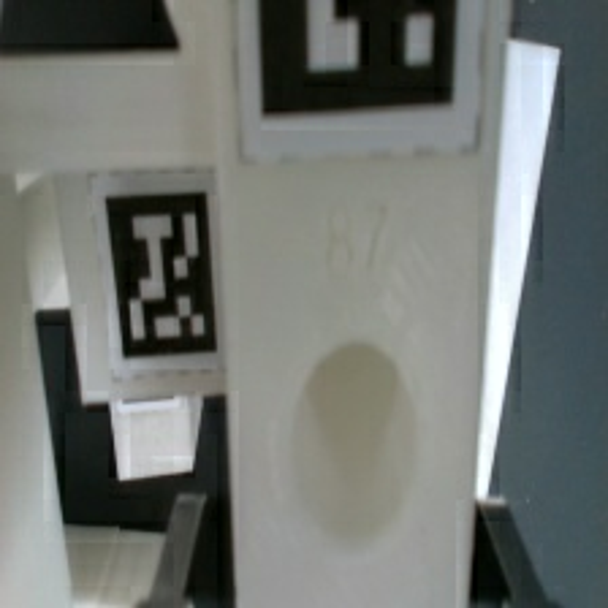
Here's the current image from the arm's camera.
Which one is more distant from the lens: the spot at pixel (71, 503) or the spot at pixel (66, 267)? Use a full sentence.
Comparing the spot at pixel (66, 267) and the spot at pixel (71, 503), the more distant object is the spot at pixel (71, 503).

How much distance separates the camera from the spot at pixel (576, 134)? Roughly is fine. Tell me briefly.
The depth of the spot at pixel (576, 134) is 7 inches.

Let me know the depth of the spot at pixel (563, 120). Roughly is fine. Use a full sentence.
Along the camera's viewing axis, the spot at pixel (563, 120) is 7 inches out.

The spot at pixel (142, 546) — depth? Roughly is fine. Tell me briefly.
The spot at pixel (142, 546) sits 9 inches from the camera.

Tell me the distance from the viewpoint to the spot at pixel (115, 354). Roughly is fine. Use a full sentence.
The distance from the camera to the spot at pixel (115, 354) comes out to 4 inches.

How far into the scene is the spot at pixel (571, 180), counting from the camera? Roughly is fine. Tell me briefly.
The spot at pixel (571, 180) sits 7 inches from the camera.

